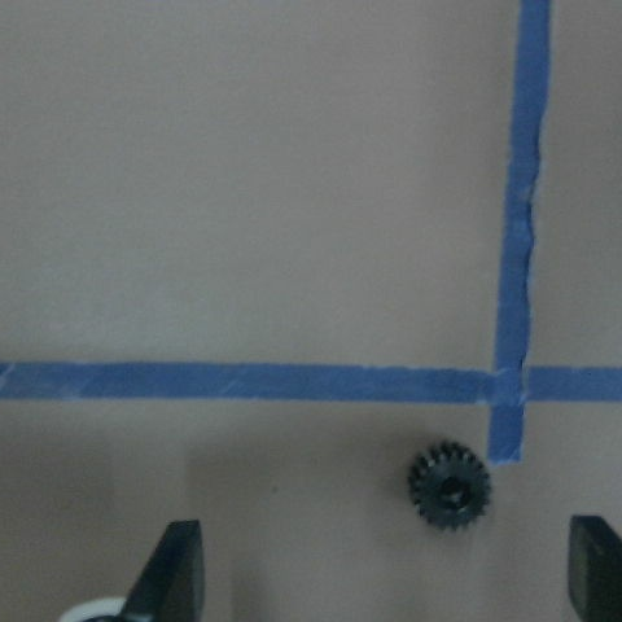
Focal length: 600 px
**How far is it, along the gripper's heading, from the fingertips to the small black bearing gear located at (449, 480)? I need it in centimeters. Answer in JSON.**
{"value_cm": 0.9}

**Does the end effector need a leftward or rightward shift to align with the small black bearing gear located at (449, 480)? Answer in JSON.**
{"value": "right"}

